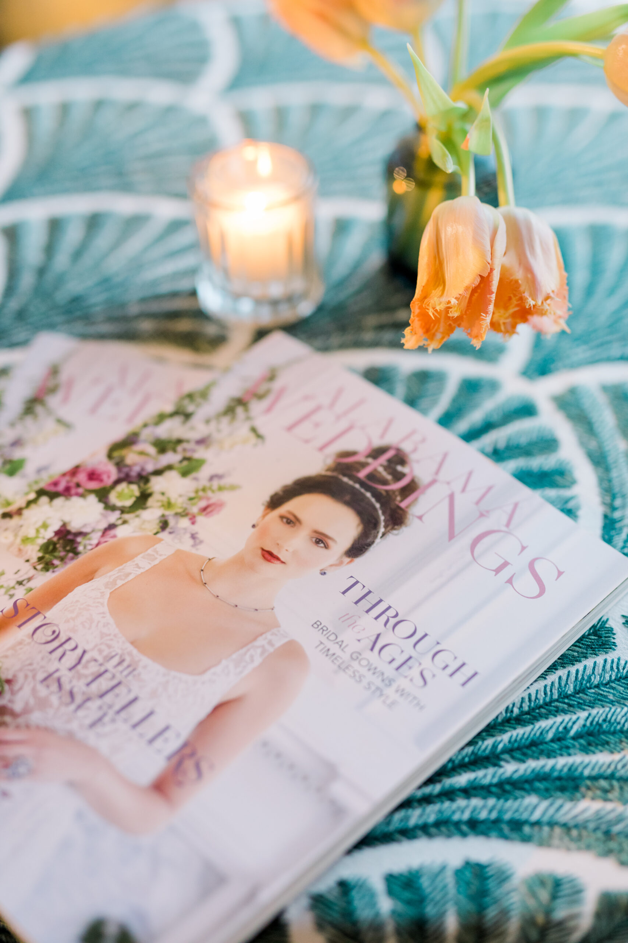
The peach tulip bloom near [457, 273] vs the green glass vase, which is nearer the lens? The peach tulip bloom.
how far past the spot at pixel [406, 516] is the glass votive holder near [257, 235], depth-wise ~0.07 m.
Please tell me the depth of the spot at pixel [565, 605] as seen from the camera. ~0.34 m.
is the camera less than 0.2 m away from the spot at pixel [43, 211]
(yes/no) No.
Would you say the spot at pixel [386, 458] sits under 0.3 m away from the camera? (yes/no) No.
